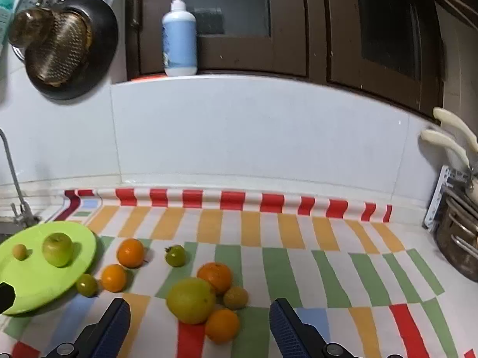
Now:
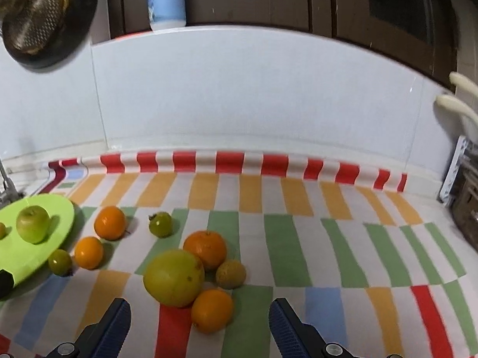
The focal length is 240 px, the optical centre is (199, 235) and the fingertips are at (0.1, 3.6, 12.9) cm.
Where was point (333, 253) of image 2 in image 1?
[321, 280]
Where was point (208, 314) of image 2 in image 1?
[220, 328]
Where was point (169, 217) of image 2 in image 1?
[182, 249]
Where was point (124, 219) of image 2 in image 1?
[143, 250]
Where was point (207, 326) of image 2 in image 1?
[218, 337]
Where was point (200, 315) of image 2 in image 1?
[213, 328]
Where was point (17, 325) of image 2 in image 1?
[46, 339]
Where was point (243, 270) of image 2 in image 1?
[246, 295]
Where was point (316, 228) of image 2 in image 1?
[307, 259]
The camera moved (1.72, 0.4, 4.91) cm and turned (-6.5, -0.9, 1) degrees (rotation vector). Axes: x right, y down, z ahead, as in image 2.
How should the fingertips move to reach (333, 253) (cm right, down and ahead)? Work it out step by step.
Match in image 1: (321, 280)
Lens distortion: too large to triangulate
Estimated depth ≈ 24.0 cm
Right of the camera ≈ 15.1 cm
Down from the camera ≈ 2.0 cm
From the fingertips = (right, down, depth) - fingertips = (15.1, 2.0, 24.0) - (0.1, 3.6, 12.9) = (15.0, -1.6, 11.1) cm
Would closing now pinch that exact spot? no
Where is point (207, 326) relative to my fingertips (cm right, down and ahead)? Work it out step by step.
Match in image 1: (218, 337)
Lens distortion: too large to triangulate
Estimated depth ≈ 17.0 cm
Right of the camera ≈ 0.6 cm
Down from the camera ≈ 6.8 cm
From the fingertips = (right, down, depth) - fingertips = (0.6, 6.8, 17.0) - (0.1, 3.6, 12.9) = (0.5, 3.2, 4.1) cm
Would closing now pinch that exact spot? no
